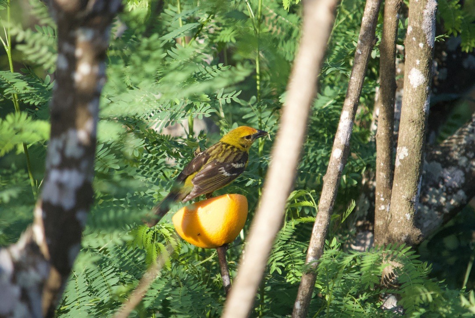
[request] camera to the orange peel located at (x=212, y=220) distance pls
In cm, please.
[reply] around 61.6cm
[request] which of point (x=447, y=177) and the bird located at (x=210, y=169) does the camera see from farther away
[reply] point (x=447, y=177)
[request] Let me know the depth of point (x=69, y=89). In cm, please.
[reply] around 39.7cm
